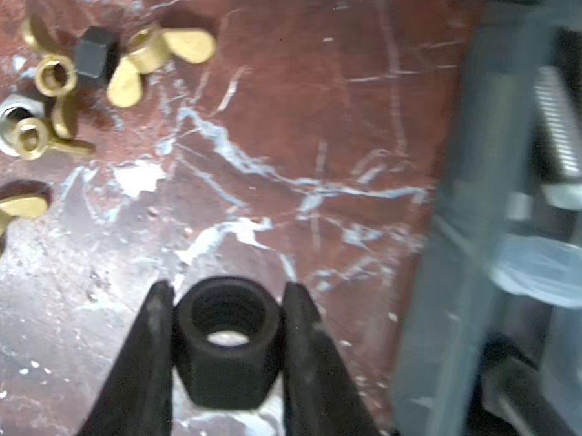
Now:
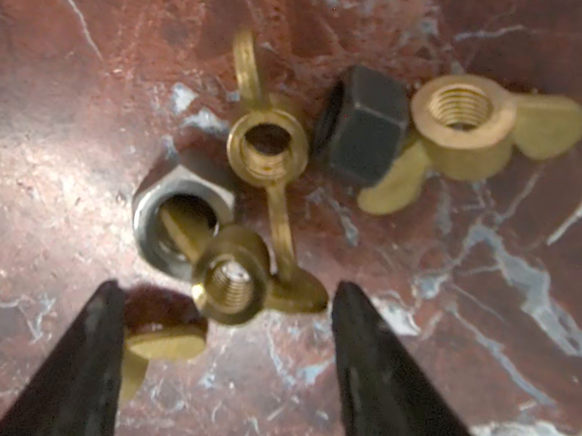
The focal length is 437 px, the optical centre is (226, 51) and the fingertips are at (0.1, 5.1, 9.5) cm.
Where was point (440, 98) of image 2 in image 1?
[134, 36]
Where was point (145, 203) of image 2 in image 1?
out of view
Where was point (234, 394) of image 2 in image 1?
[71, 238]
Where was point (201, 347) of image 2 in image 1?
[45, 207]
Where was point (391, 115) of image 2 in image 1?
[97, 43]
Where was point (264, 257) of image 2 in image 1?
[50, 126]
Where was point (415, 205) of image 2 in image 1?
[146, 100]
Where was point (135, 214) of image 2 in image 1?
out of view
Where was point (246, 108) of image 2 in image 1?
[44, 58]
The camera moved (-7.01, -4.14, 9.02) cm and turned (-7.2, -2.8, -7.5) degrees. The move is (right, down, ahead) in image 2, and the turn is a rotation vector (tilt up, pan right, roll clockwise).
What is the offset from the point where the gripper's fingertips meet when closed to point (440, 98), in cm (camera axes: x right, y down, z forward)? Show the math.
Same point in image 1: (134, 36)
Lens distortion: small
With the camera's turn undone = (134, 36) rotated by (7.2, 2.8, 7.5) degrees = (161, -30)
Parallax in x = 161 − 440 = -279 px
Pixels from centre = 161 − 226 = -65 px
Depth = (focal length × move right − pixels from centre × move ahead) ÷ parallax = (437 × (-7.01) − (-65) × 9.02) ÷ (-279) = (-3063.37 − (-586.3)) ÷ (-279) = -2477.07 ÷ (-279) = 8.9 cm
Right of the camera = (x − centre x) × depth ÷ focal length = (440 − 226) × 8.9 ÷ 437 = 4.4 cm
Down from the camera = (y − centre y) × depth ÷ focal length = (98 − 51) × 8.9 ÷ 437 = 1.0 cm
From the fingertips = (right, down, depth) − fingertips = (4.4, 1.0, 8.9) − (0.1, 5.1, 9.5) = (4.3, -4.1, -0.6) cm
Between the fingers? no
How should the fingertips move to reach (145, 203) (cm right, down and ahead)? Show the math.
Same point in image 1: out of view, so can't triangulate
Estimated depth ≈ 9.7 cm
Right of the camera ≈ -1.8 cm
Down from the camera ≈ 3.2 cm
From the fingertips = (right, down, depth) − fingertips = (-1.8, 3.2, 9.7) − (0.1, 5.1, 9.5) = (-1.9, -1.9, 0.2) cm
Between the fingers? maybe
